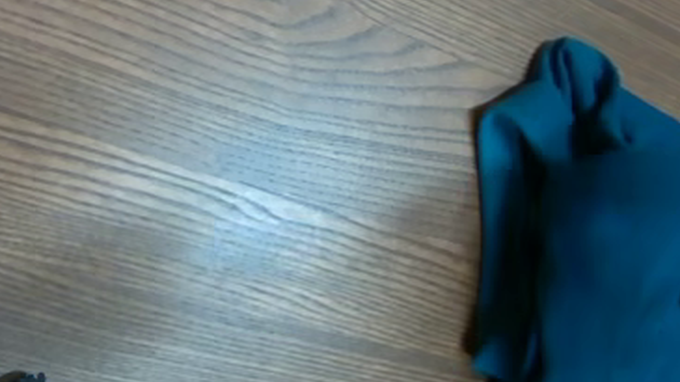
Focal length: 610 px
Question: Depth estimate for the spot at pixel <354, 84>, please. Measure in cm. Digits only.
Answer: 37.7

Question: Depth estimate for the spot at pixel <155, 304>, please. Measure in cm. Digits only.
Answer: 33.3

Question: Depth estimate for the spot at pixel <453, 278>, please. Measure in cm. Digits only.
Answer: 40.0

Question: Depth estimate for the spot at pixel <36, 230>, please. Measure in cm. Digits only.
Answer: 31.2

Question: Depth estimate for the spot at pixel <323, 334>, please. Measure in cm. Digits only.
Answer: 36.7

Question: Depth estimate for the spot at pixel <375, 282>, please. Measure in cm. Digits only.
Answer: 38.0

